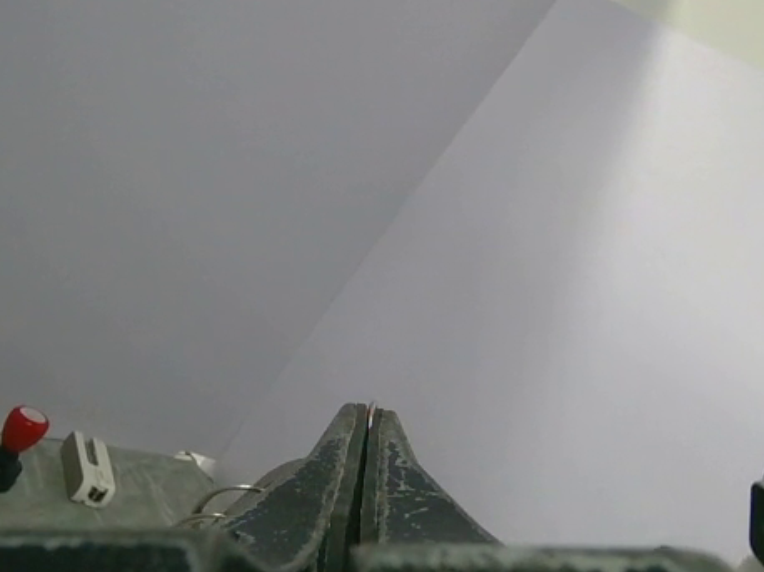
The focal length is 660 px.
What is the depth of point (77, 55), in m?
0.536
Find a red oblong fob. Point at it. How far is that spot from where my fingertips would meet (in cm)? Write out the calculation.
Where the fingertips would meet: pixel (404, 428), depth ~ 14.9 cm
Red oblong fob: pixel (24, 426), depth ~ 58.2 cm
Ahead = object depth - fingertip depth = 58.2 - 14.9 = 43.3 cm
Right of the fingertips ~ -33.8 cm
Down from the fingertips ~ 5.3 cm
Distance = sqrt(ahead**2 + right**2 + down**2) = sqrt(43.3**2 + (-33.8)**2 + 5.3**2) = 55.2 cm
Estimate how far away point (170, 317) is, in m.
0.775
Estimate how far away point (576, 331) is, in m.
0.818
